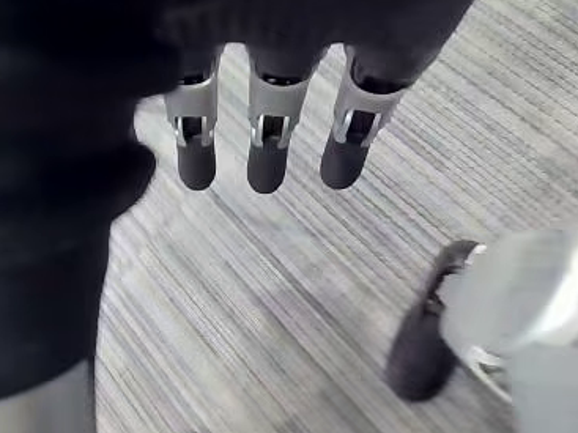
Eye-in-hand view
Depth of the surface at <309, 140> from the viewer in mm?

About 638 millimeters.

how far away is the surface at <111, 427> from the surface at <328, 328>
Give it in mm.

About 326 millimeters.

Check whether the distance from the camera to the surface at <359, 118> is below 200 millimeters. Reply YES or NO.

YES.

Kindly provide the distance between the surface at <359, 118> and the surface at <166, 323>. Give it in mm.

About 525 millimeters.

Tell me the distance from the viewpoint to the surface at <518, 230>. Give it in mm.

About 570 millimeters.

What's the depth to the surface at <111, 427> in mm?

About 601 millimeters.

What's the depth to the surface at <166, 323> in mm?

About 619 millimeters.

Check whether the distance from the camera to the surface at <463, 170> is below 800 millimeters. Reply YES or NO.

YES.

